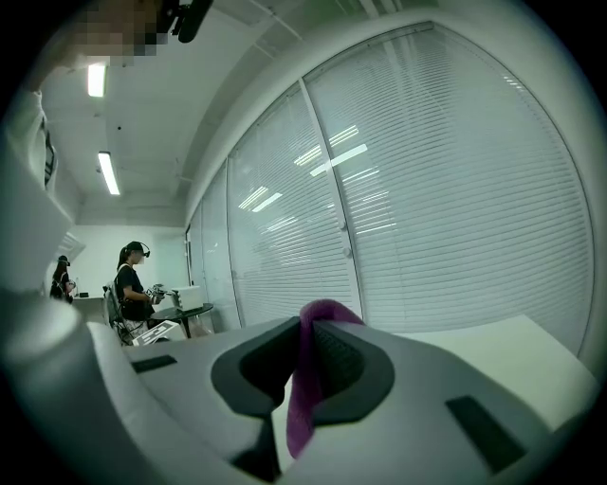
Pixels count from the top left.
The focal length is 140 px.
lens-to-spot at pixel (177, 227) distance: 2.87 m
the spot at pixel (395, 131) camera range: 0.41 m
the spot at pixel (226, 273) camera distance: 1.29 m
